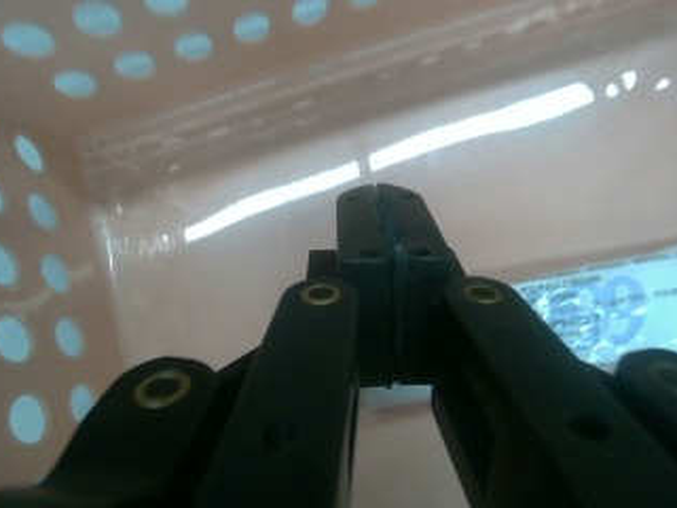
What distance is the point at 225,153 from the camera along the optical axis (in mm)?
132

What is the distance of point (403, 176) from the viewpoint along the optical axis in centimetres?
12.8

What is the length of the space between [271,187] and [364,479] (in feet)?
0.267

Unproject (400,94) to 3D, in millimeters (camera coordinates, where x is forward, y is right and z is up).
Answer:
(132, 18, 46)

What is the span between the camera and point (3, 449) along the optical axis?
8.0cm

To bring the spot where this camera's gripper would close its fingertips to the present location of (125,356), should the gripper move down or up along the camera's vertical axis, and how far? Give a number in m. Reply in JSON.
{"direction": "down", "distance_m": 0.032}

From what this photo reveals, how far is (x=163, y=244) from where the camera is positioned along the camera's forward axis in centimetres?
12.9

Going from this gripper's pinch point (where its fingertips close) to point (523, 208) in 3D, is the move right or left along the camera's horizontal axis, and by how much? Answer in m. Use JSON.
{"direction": "right", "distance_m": 0.043}

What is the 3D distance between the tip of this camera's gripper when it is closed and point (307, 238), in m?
0.025

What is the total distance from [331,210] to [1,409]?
8.4 cm

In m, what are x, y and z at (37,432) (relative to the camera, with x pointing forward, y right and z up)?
(0.088, -0.057, -0.034)

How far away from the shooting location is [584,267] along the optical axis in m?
0.121

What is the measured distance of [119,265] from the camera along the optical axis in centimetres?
12.8

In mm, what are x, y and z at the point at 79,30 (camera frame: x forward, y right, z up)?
(101, -56, 49)

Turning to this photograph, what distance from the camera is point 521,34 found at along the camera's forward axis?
13.3 centimetres

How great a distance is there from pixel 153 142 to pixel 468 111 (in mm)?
91

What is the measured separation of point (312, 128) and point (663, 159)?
99 millimetres

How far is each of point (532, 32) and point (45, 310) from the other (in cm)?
14.7

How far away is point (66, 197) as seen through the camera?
0.400 ft

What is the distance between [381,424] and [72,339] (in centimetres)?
7.7

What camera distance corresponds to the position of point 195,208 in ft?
0.426

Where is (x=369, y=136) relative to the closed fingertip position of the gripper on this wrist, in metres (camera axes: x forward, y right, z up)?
(0.023, 0.001, 0.029)
